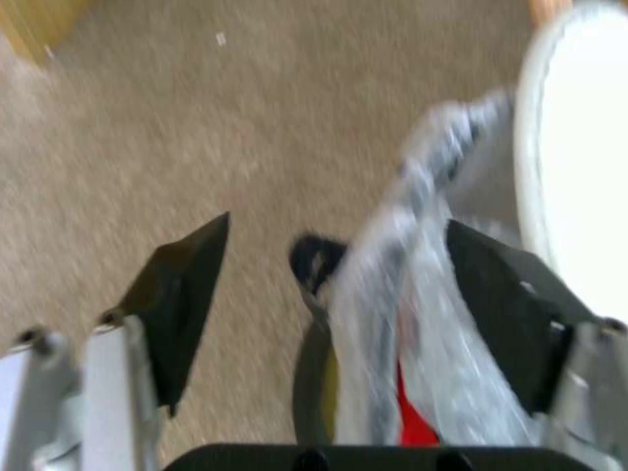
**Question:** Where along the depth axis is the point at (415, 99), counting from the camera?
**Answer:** 20.2 inches.

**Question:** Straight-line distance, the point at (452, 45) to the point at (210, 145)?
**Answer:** 17.2 inches.

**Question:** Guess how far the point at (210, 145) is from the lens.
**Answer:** 16.5 inches.

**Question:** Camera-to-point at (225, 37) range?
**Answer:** 18.2 inches.

